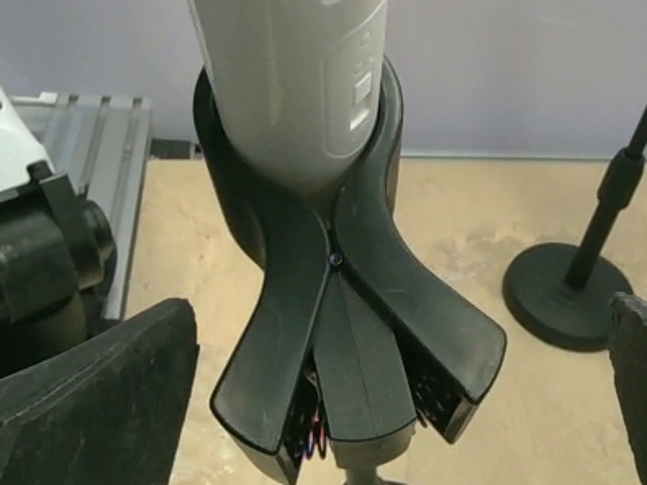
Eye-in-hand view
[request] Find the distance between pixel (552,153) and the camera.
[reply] about 78.1 cm
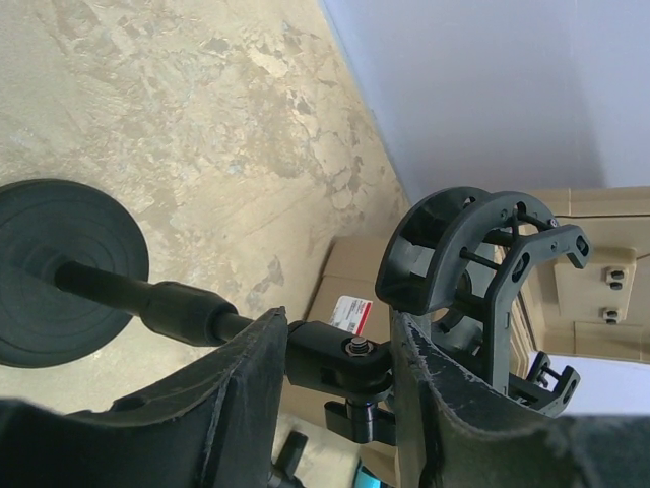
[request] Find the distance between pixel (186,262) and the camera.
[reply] about 34.9 cm
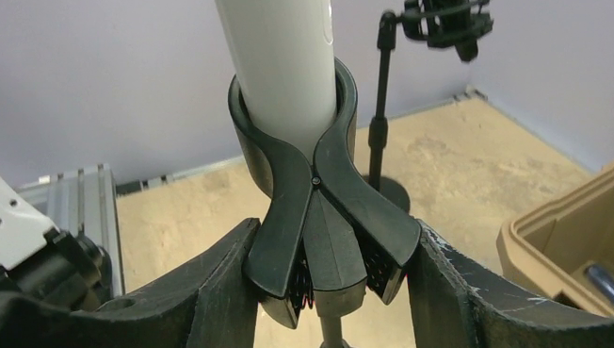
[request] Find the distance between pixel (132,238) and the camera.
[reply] about 58.4 cm
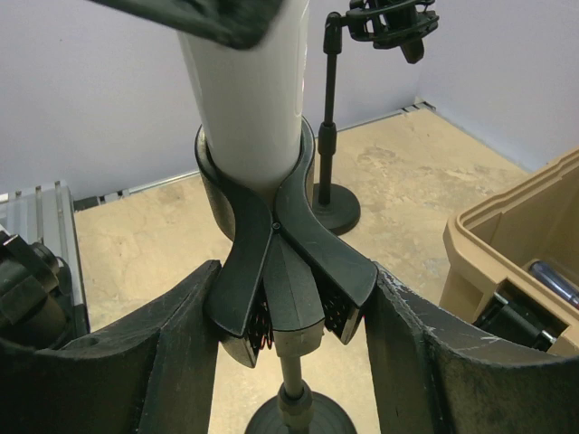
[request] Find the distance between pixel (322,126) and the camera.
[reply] about 50.1 cm
